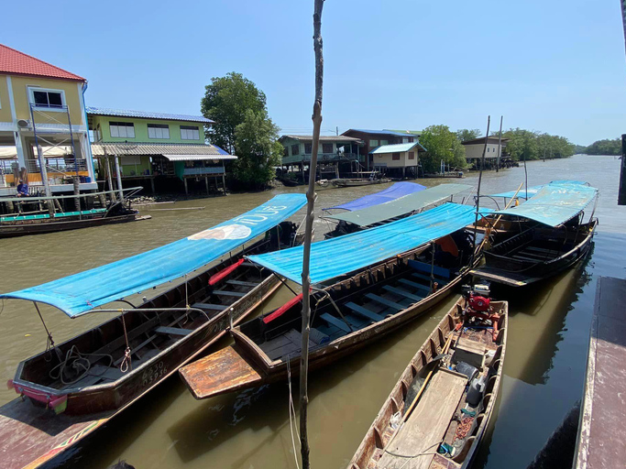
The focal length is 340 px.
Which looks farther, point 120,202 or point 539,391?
point 120,202

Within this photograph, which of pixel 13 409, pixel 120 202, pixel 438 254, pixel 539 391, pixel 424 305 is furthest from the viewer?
pixel 120 202

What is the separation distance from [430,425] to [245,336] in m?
3.04

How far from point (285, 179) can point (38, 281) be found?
29.9 metres

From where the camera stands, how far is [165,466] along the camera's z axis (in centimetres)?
462

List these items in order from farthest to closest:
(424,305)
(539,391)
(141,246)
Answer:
(141,246) > (424,305) > (539,391)

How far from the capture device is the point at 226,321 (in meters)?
6.94

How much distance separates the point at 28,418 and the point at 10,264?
11.7 metres

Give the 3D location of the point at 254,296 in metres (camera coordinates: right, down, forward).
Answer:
(-1.37, 1.44, 8.02)

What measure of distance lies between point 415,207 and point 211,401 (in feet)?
33.2

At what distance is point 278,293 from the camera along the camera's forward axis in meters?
9.68

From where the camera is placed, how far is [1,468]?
3.69 meters

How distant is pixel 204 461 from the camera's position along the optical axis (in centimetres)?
467

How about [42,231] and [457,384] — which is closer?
[457,384]

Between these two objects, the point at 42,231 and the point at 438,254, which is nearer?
the point at 438,254

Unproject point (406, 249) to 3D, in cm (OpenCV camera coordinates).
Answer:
(206, 33, 754)

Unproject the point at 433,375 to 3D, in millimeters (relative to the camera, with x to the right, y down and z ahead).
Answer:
(1909, 2233, 5438)

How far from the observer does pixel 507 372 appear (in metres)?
6.30

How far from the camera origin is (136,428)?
17.1ft

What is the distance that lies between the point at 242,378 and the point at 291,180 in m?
34.8

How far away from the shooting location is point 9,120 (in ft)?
63.2

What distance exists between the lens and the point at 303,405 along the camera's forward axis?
9.62 ft

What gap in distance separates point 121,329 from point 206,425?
261 cm
